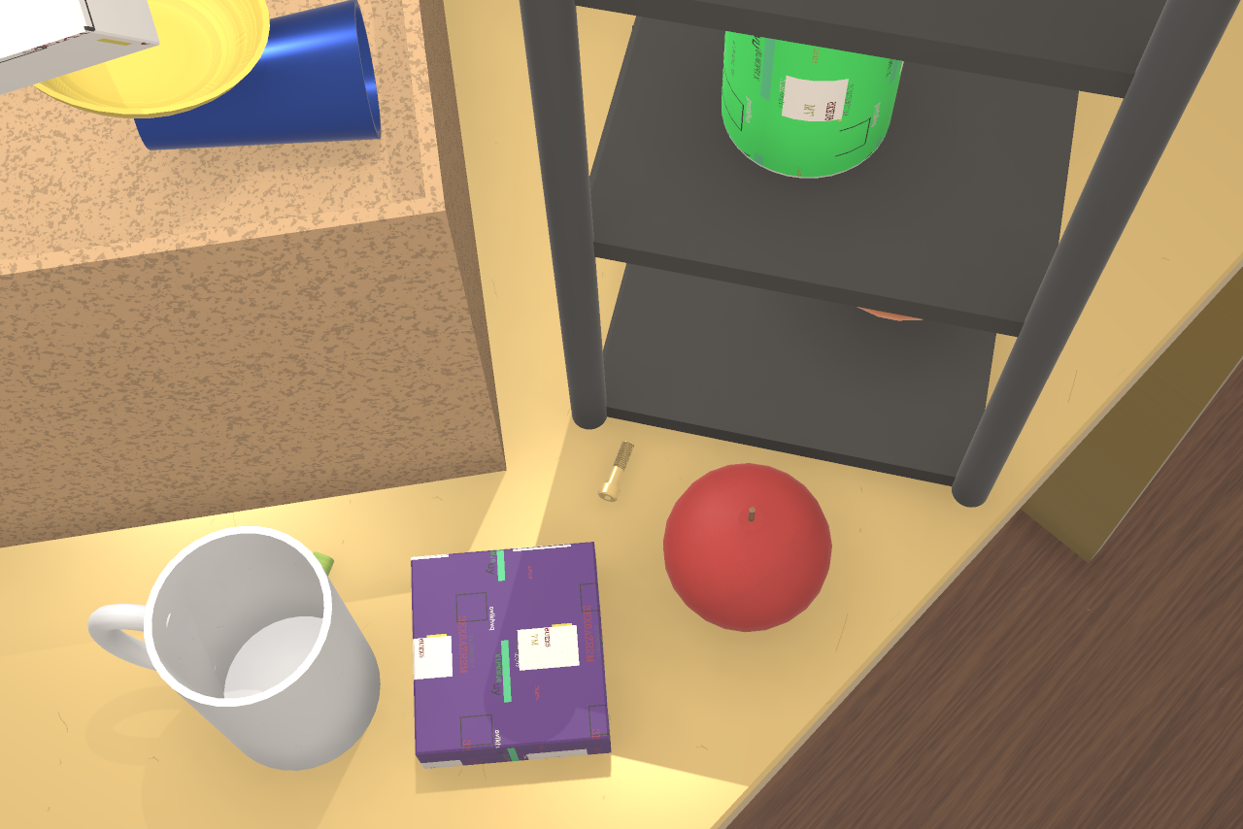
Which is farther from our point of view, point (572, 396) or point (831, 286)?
point (572, 396)

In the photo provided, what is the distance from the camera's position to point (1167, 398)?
1297 mm

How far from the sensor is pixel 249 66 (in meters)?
0.700

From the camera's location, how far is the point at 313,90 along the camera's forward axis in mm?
731

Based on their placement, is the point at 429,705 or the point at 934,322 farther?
the point at 934,322

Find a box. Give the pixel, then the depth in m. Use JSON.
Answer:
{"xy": [508, 656], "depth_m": 0.640}

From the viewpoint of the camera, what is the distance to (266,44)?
0.731m

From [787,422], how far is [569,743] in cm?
18.0

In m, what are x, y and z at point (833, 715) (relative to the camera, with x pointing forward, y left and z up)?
(1.550, -0.216, -0.307)

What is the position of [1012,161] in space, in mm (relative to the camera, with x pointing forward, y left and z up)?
(587, -151, 98)

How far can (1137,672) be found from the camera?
156.2 centimetres

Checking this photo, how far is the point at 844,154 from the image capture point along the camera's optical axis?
1.874 ft

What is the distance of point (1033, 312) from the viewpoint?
1.781ft

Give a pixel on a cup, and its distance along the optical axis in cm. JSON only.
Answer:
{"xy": [288, 90], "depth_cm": 73.1}

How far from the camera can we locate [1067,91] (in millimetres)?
601

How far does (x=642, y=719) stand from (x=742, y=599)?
0.076 m

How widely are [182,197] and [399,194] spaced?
11.1cm

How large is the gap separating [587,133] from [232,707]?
365mm

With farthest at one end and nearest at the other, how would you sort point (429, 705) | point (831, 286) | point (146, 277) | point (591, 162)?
point (591, 162) → point (429, 705) → point (831, 286) → point (146, 277)
